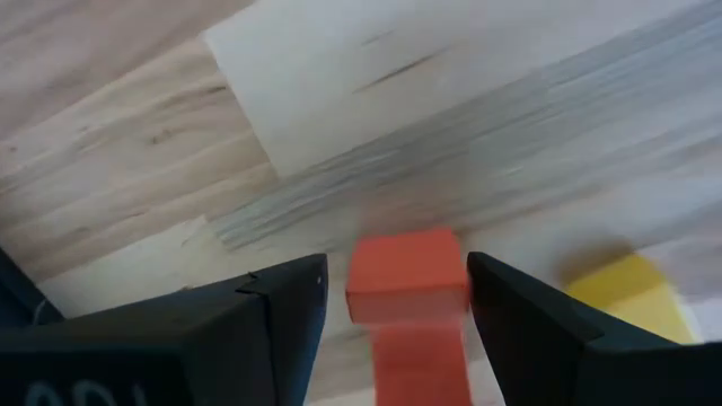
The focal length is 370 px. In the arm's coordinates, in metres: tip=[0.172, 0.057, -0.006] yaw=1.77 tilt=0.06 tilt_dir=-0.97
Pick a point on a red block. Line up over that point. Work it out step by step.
Red block: at (407, 296)
Going straight down, the gripper lands at: (398, 270)
Offset right in the image: about 0.001 m
Offset up in the image: about 0.005 m (measured parallel to the ground, though from here the point appears below the landing spot)
Image right, in the arm's axes = (cos(yaw), sin(yaw)) = (cos(1.77), sin(1.77)) = (-0.198, 0.980)
Image up, in the arm's axes = (-sin(yaw), cos(yaw)) = (-0.980, -0.198)
Move = offset right * image right + offset up * image up = 0.001 * (-0.198, 0.980) + 0.005 * (-0.980, -0.198) = (-0.005, 0.000) m
Target = tip + move = (0.172, 0.057) + (-0.005, 0.000) = (0.167, 0.057) m
Length of the move = sqrt((-0.005)^2 + 0.000^2) = 0.005 m
Already lined up (within 0.02 m)? 0.005 < 0.02, so yes
